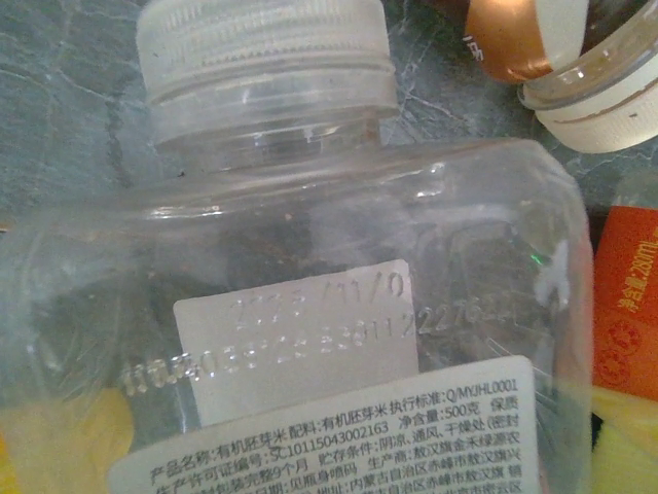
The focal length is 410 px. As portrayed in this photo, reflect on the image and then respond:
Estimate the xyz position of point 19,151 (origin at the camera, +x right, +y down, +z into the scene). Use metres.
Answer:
(-0.067, -0.021, 0.088)

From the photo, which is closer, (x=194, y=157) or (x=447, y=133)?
(x=194, y=157)

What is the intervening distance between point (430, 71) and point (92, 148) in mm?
81

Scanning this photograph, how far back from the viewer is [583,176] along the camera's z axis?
11.1 cm

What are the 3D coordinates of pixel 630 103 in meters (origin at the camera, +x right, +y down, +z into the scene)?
(0.061, -0.029, 0.079)

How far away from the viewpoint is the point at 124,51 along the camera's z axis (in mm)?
87

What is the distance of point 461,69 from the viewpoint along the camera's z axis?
0.10 meters

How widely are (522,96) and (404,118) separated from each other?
0.089ft

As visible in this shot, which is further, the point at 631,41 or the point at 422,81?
the point at 422,81

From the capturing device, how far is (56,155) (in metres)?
0.09

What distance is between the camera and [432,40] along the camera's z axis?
98 millimetres

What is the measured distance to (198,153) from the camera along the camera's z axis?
0.239 ft

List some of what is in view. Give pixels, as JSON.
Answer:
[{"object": "clear square bottle", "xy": [308, 257]}]

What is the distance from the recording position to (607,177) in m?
0.11

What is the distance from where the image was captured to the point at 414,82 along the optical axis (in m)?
0.10

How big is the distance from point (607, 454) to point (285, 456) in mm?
54

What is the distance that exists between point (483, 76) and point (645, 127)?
0.04 meters
